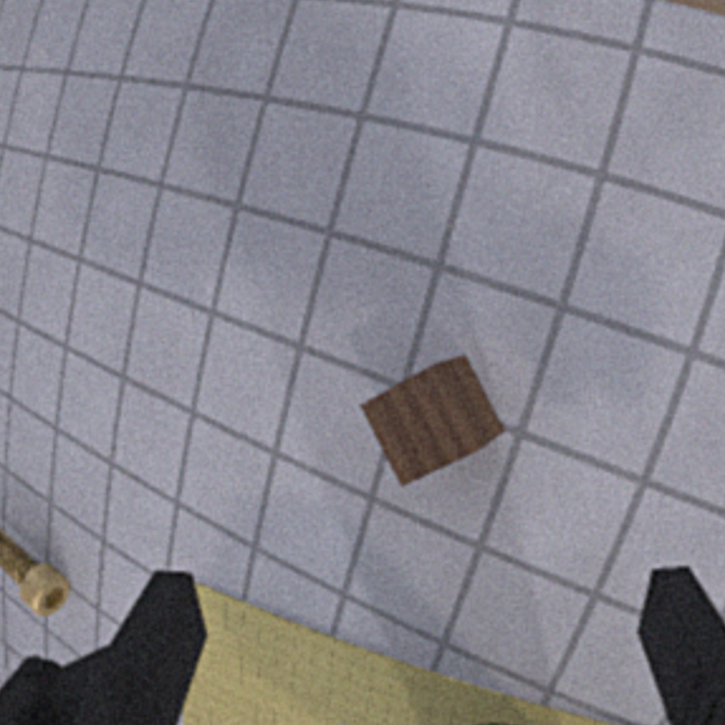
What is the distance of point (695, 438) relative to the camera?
17.9cm

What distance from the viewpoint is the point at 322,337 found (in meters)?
0.231

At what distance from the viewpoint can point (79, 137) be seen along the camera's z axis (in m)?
0.279

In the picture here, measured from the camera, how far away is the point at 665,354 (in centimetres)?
18.1

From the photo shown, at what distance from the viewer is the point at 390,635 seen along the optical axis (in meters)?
0.232

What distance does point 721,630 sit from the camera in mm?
106

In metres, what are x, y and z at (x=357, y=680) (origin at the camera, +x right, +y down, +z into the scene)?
(-0.003, 0.119, 0.238)

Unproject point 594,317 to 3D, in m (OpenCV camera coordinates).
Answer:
(0.067, -0.013, 0.190)

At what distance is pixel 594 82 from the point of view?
0.182m

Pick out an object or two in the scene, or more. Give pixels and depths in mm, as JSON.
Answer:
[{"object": "bolt", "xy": [29, 574], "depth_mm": 298}, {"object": "cube", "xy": [433, 418], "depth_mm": 187}]

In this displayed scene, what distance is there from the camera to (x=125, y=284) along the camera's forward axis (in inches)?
10.71
